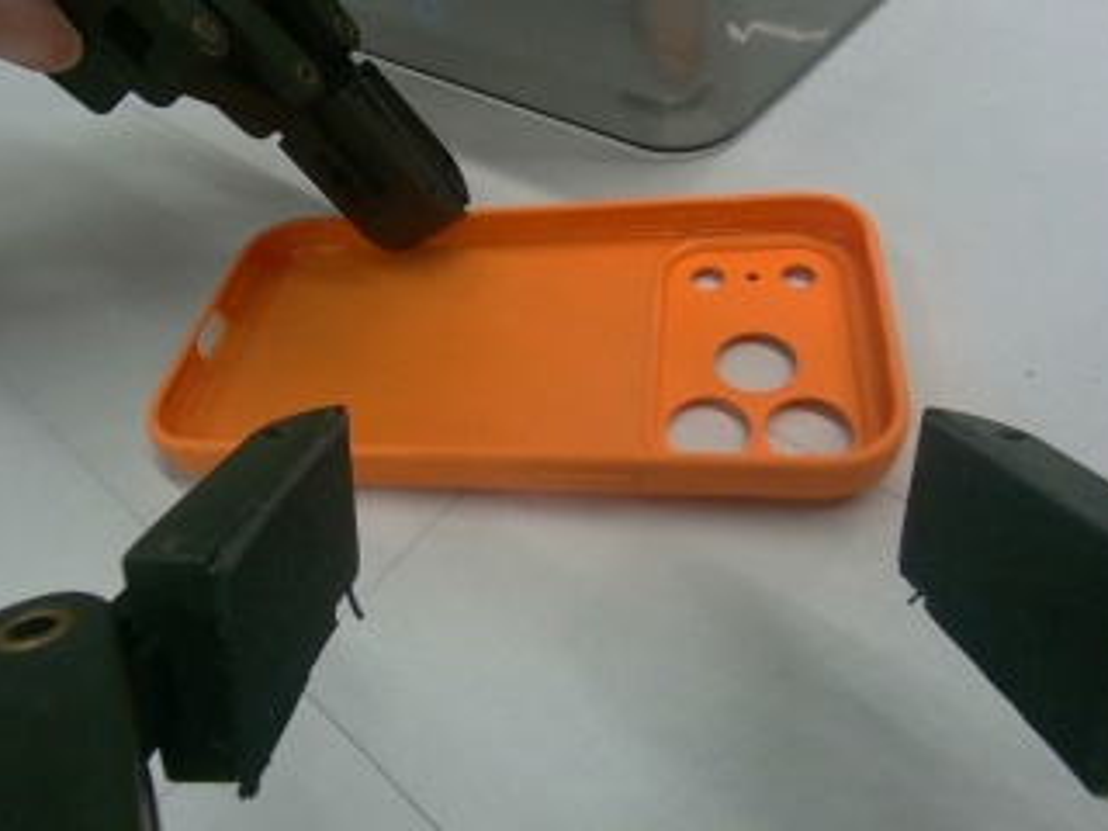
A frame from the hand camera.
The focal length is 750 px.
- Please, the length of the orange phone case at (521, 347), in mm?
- ~155 mm.
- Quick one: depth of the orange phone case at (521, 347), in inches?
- ~6.6 in.
